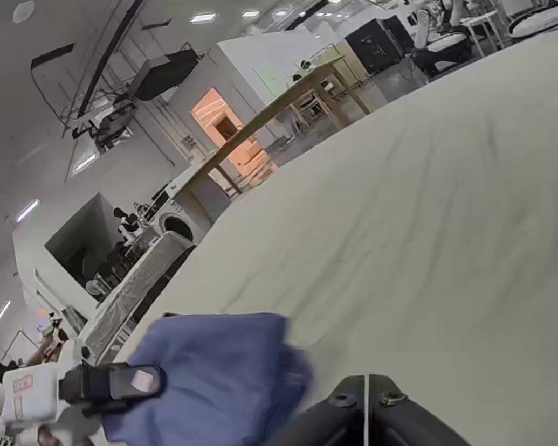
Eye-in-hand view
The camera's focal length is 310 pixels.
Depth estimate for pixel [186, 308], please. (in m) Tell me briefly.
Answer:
0.70 meters, roughly.
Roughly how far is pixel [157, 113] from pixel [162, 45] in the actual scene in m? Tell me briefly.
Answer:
roughly 1.86 meters
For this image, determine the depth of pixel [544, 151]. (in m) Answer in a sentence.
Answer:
It's about 0.22 meters away.
